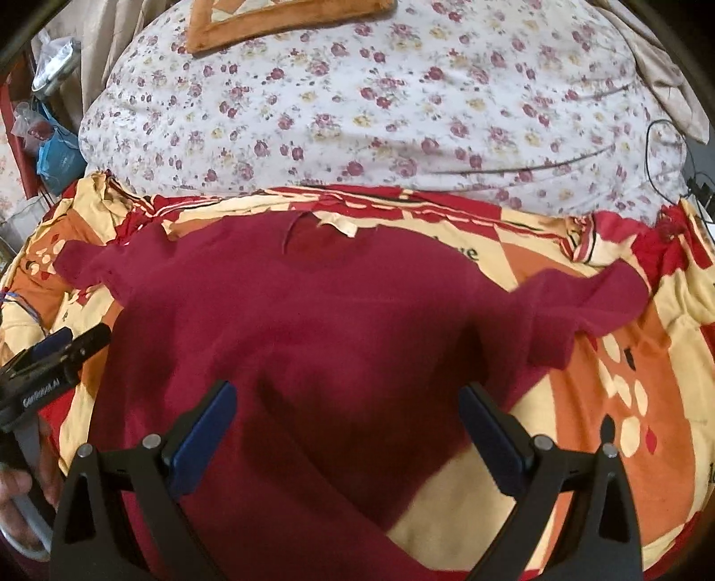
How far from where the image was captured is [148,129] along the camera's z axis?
403 mm

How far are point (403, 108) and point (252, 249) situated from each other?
0.291m

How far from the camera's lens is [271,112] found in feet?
1.155

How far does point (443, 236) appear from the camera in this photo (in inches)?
11.61

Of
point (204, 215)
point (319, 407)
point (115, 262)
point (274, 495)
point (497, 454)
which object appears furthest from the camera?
point (204, 215)

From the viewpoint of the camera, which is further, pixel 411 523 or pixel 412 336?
pixel 412 336

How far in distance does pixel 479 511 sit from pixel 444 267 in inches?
7.91

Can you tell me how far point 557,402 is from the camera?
15.3 cm

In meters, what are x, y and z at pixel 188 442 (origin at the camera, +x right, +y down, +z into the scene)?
(-0.049, 0.043, 0.068)

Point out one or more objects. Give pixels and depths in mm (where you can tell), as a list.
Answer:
- patterned blanket (626, 358)
- maroon sweater (322, 322): 199 mm

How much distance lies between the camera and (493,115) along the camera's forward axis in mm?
287

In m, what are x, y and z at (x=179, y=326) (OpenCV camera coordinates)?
(-0.153, 0.019, 0.219)

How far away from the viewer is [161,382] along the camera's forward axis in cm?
17.9

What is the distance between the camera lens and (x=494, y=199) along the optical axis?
1.127ft

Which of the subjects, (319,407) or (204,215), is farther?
(204,215)

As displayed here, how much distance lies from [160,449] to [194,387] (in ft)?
0.403

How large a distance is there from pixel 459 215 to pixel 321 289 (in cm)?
22.5

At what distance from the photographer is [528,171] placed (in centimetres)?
30.3
